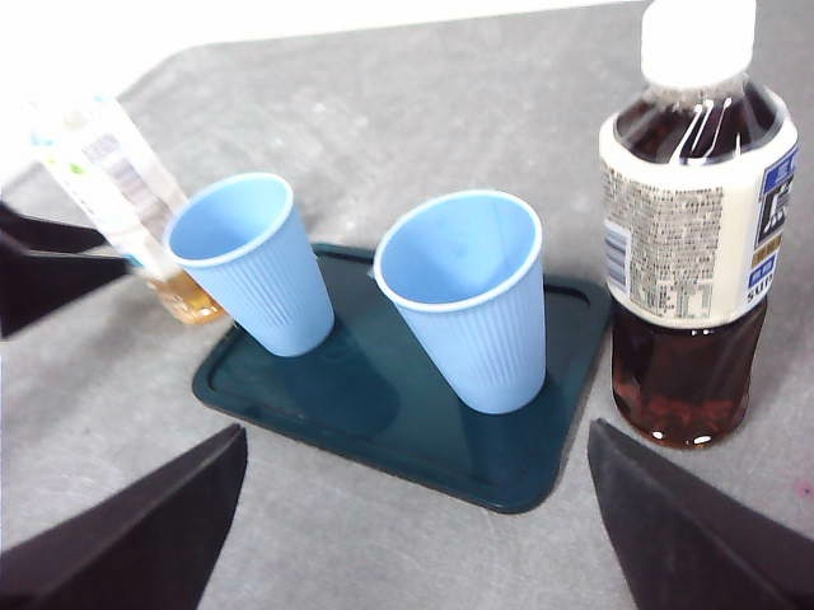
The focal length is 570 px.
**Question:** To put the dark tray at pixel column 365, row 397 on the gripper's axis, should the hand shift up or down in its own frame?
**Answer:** Down

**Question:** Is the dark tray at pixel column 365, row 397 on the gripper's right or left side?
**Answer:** Left

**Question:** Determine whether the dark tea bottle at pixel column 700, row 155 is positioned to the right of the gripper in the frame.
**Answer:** Yes

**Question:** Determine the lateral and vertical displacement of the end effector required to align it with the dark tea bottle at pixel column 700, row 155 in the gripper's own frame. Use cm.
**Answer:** 8.5 cm to the right; 5.1 cm up

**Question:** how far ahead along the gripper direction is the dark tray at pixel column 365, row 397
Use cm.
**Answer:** Approx. 21.0 cm

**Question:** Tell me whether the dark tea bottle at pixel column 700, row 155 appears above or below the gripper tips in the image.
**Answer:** Above

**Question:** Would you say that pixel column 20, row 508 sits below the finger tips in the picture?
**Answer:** Yes

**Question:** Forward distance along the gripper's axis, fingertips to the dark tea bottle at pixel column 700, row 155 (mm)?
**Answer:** Approx. 75 mm

